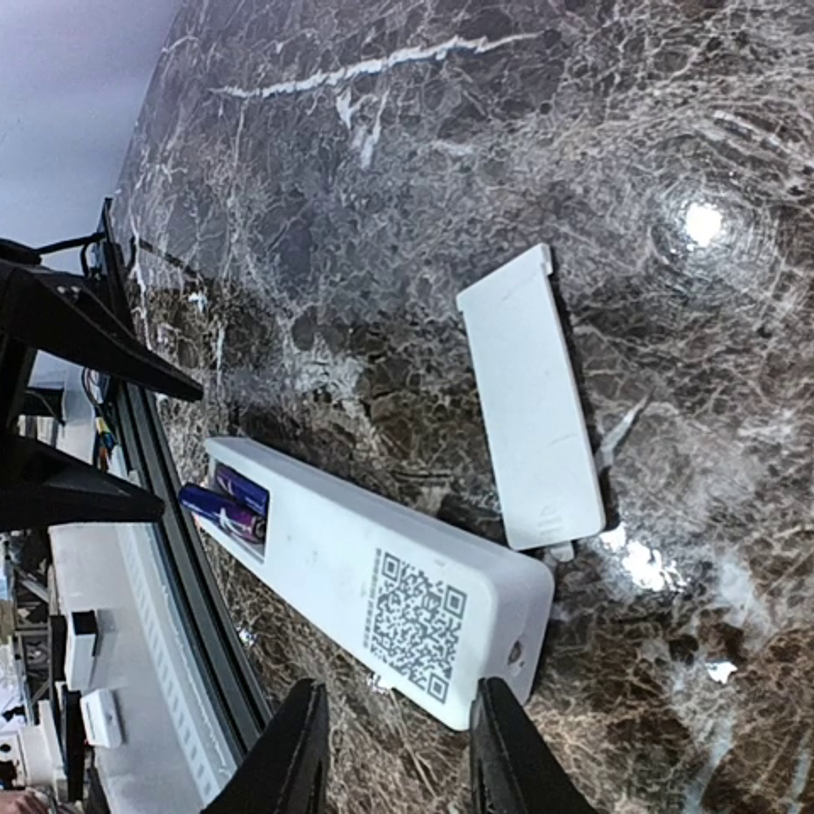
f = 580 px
### What left-right and up-down translation of the end effector aligns it with the black QR code, leaving depth alone? (in centimeters)
0.3 centimeters to the right, 0.2 centimeters up

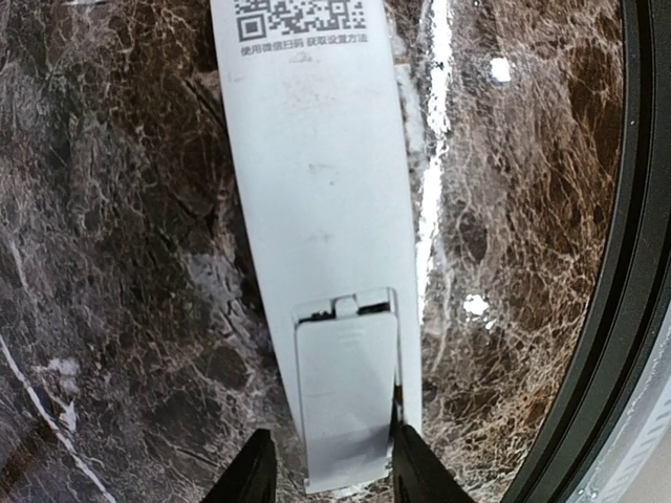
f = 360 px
### What left-right and up-down translation of the end effector aligns it with the black QR code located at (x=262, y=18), leaving depth alone? (in centimeters)
1.5 centimeters to the left, 10.4 centimeters up

